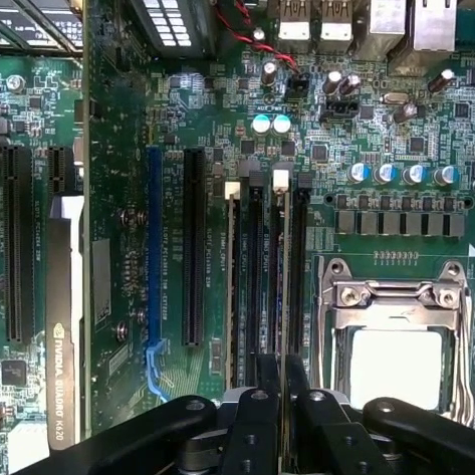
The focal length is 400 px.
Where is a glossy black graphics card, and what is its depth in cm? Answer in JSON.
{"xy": [64, 331], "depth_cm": 11.8}
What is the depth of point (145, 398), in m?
0.177
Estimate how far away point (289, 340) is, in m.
0.188
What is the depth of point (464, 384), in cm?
18.8
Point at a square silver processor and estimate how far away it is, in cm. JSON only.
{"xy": [395, 367], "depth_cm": 18.5}
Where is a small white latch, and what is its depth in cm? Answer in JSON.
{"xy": [281, 182], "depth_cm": 16.6}
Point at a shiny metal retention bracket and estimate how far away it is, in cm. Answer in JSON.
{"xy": [393, 293], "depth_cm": 18.6}
